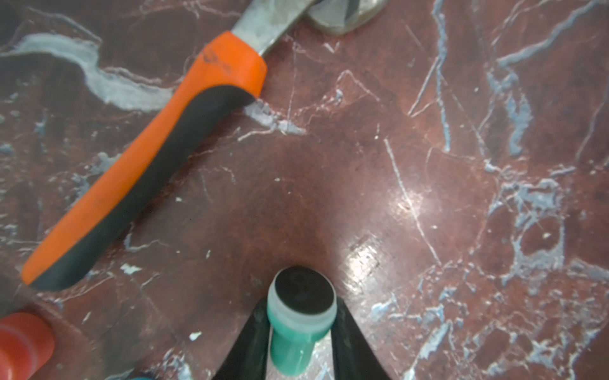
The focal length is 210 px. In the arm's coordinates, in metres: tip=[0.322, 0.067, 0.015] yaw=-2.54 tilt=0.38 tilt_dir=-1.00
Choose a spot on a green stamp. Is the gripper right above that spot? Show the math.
Green stamp: at (298, 316)
Spot straight below the gripper: (300, 308)
Offset right in the picture ≈ -0.001 m
Offset up in the picture ≈ 0.011 m, after correcting for the viewing angle (in raw pixels, the point is below the landing spot)
Picture right, in the arm's axes = (cos(yaw), sin(yaw)) = (cos(-2.54), sin(-2.54)) = (-0.824, -0.566)
Picture up, in the arm's axes = (-sin(yaw), cos(yaw)) = (0.566, -0.824)
Move = offset right × picture right + offset up × picture up = -0.001 × (-0.824, -0.566) + 0.011 × (0.566, -0.824) = (0.007, -0.008) m
Goal = tip + move = (0.322, 0.067) + (0.007, -0.008) = (0.329, 0.059) m
Length of the move = √(0.007² + (-0.008)²) = 0.011 m
Lined up (within 0.02 m)? 0.011 < 0.02, so yes
